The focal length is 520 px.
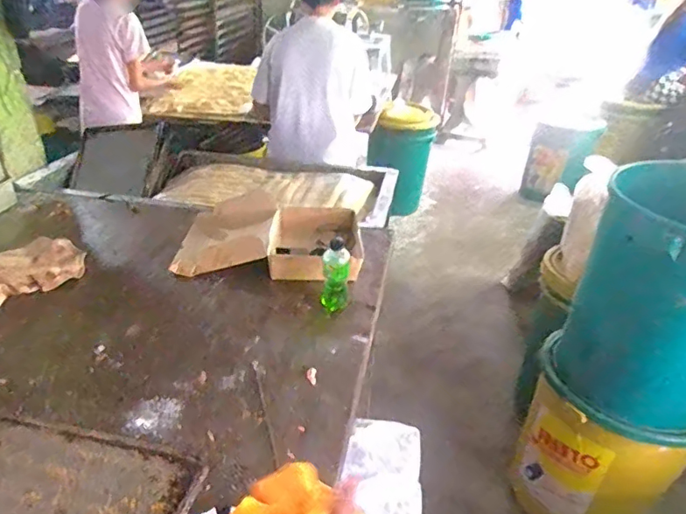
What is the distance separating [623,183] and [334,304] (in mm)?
796

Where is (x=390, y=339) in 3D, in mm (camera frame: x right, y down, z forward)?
(240, 440, 2750)

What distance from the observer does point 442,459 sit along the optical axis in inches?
72.37

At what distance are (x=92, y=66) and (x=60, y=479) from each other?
6.962ft

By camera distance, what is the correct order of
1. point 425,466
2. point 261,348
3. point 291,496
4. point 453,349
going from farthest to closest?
point 453,349
point 425,466
point 261,348
point 291,496

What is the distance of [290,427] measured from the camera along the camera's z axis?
87.7cm

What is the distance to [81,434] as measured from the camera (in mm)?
839

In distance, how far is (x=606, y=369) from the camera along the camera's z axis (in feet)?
4.74

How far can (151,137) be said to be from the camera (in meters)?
2.18

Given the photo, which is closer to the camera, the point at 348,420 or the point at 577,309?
the point at 348,420

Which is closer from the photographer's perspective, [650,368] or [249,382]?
[249,382]

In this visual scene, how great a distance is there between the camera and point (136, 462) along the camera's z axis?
2.577 ft

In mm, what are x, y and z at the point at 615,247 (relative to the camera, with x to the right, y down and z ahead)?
(690, -19, 1429)

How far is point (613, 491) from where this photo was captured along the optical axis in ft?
4.71

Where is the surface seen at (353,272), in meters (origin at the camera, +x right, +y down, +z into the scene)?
(0.022, 0.039, 1.264)

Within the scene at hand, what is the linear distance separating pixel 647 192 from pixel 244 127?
1.90 metres

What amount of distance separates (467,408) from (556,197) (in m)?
1.06

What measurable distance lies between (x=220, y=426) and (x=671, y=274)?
1124 mm

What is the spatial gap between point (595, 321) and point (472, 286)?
1342 millimetres

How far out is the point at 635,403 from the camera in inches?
55.00

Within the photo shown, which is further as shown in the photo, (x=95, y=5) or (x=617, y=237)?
(x=95, y=5)

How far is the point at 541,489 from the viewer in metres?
1.57

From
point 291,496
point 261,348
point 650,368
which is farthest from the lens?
point 650,368
